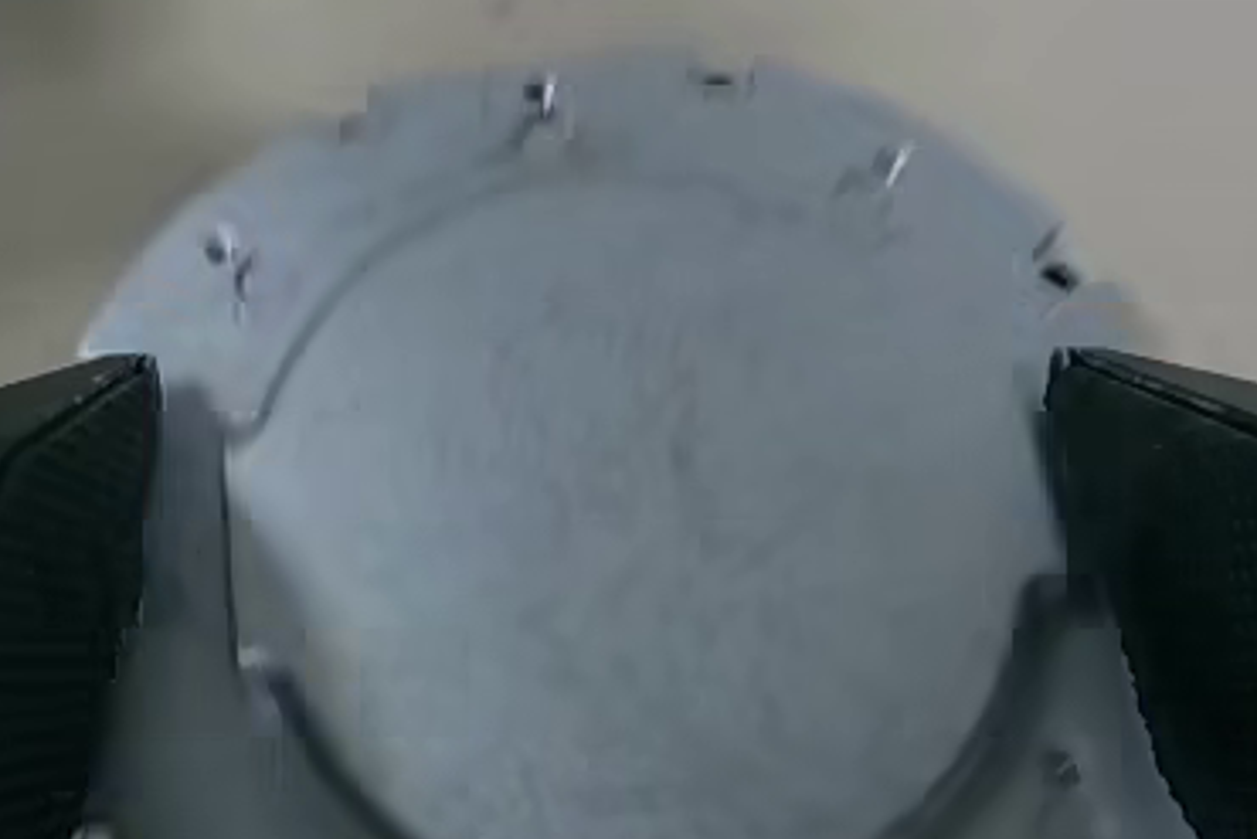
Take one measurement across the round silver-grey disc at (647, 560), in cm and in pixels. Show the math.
Real size ≈ 6.3 cm
Edges: (151, 560), (1061, 560)
Apparent size = 1061 − 151 = 910 px
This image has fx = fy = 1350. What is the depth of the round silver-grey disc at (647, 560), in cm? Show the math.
Distance from the camera = focal length × real size ÷ apparent size = 1350 × 6.3 ÷ 910 = 9.3 cm
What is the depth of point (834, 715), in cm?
8.6
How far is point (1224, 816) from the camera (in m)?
0.078
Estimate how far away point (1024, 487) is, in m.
0.094
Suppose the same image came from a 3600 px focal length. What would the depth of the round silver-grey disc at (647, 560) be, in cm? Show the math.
Distance from the camera = focal length × real size ÷ apparent size = 3600 × 6.3 ÷ 910 = 24.9 cm
